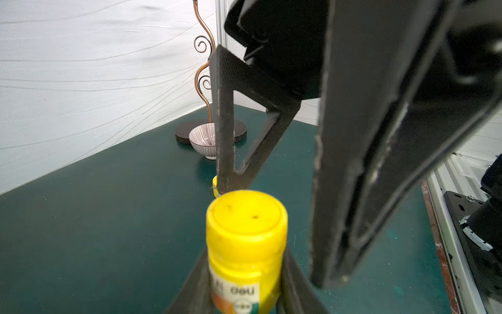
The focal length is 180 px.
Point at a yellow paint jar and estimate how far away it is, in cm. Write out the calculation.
Position in the image: (246, 217)
Opposite edges: (208, 252), (283, 252)
Span in pixels = 283 - 208 = 75 px
True span ≈ 2.9 cm
Distance from the camera = focal length × true span / span in pixels = 180 × 2.9 / 75 = 7.0 cm
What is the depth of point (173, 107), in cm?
62.3
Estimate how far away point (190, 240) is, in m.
0.276
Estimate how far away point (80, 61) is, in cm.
39.1
